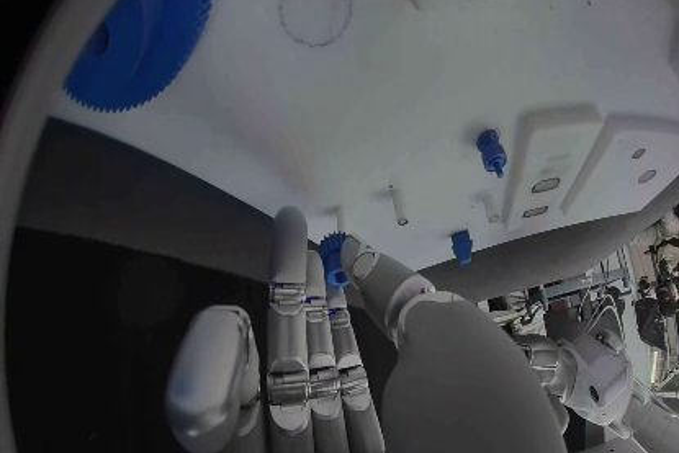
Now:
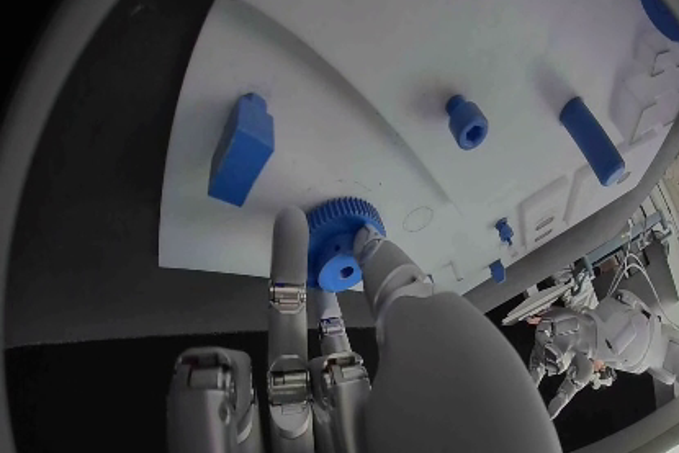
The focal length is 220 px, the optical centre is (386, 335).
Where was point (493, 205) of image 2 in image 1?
[483, 79]
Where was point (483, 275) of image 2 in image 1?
[439, 250]
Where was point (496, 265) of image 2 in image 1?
[461, 236]
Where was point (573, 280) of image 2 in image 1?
[525, 309]
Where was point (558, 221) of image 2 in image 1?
[558, 201]
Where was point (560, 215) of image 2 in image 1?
[564, 189]
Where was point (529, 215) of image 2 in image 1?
[534, 145]
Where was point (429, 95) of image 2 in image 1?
moved
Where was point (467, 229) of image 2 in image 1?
[427, 118]
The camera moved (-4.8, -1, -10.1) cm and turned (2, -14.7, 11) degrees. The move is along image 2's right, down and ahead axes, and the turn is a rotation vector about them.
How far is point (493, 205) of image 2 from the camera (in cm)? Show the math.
Same point in image 1: (483, 79)
Lens distortion: too large to triangulate
Estimated depth ~ 16.1 cm
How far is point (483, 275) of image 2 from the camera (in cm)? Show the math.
Same point in image 1: (439, 250)
Lens distortion: too large to triangulate
Estimated depth ~ 32.0 cm
